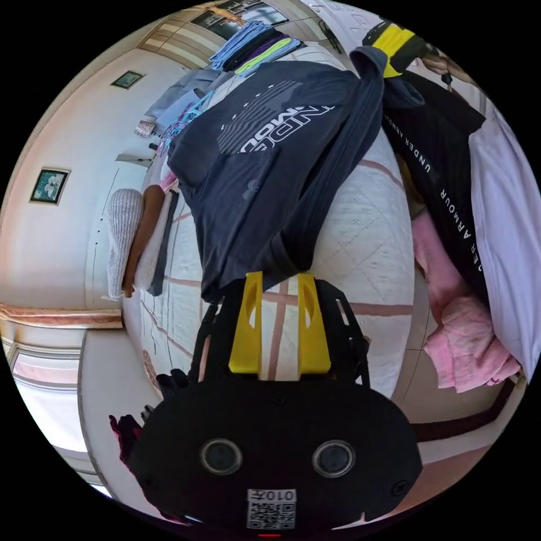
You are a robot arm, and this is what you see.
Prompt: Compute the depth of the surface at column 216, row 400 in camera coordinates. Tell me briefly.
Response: Approximately 1.8 inches.

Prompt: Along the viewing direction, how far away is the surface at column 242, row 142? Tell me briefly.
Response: It's about 13.4 inches away.

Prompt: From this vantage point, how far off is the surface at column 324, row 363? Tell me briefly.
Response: About 2.5 inches.

